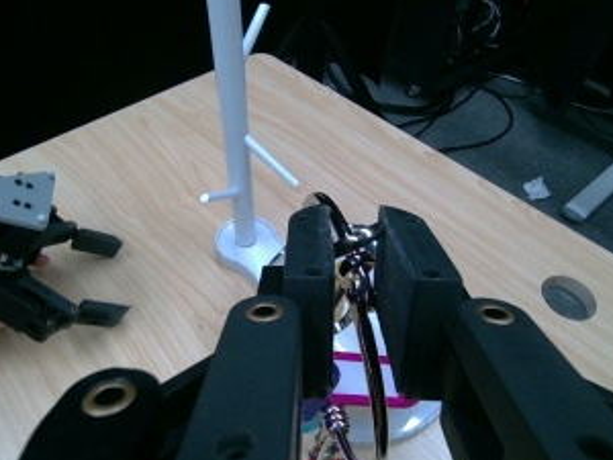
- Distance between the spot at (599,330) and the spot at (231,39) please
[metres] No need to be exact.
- ~0.39 metres
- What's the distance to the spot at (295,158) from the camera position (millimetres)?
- ~531 millimetres
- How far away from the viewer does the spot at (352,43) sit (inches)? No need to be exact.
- ~63 inches
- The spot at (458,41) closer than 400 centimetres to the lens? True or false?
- True
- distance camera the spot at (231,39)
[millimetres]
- ~276 millimetres
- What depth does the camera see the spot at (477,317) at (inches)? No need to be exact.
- ~3 inches
